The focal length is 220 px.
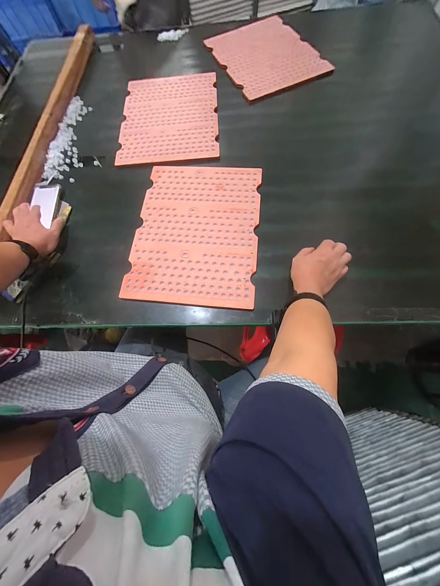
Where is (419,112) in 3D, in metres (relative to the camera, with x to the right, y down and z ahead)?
(0.613, -0.555, 0.682)

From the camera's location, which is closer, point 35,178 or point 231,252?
point 231,252

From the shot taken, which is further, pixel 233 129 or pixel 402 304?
pixel 233 129

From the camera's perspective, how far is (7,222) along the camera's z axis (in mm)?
508

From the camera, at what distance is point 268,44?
81.5 cm

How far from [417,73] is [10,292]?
1313 mm

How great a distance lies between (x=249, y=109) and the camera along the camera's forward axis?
70.8 cm

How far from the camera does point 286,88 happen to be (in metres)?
0.706

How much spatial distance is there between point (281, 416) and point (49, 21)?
117.21 inches

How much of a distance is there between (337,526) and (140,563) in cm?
9.3

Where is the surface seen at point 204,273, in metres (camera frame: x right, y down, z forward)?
(-0.034, -0.042, 0.484)

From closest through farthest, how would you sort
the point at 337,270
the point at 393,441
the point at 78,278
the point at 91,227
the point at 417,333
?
the point at 337,270, the point at 78,278, the point at 91,227, the point at 393,441, the point at 417,333

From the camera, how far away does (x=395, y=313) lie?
431 mm

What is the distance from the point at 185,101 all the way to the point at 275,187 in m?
0.441

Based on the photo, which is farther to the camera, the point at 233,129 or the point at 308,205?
the point at 233,129

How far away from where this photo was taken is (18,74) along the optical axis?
89.8 cm

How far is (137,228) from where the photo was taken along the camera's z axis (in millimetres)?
533

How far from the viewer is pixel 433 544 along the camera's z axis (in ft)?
1.057

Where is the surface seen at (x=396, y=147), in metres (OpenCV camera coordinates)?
(0.498, -0.408, 0.622)

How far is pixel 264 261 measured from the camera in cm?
50.3

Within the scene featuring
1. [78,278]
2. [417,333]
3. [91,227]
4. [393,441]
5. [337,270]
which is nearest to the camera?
[337,270]

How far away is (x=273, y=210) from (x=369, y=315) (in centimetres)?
32.0

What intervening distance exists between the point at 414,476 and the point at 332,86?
1068 mm
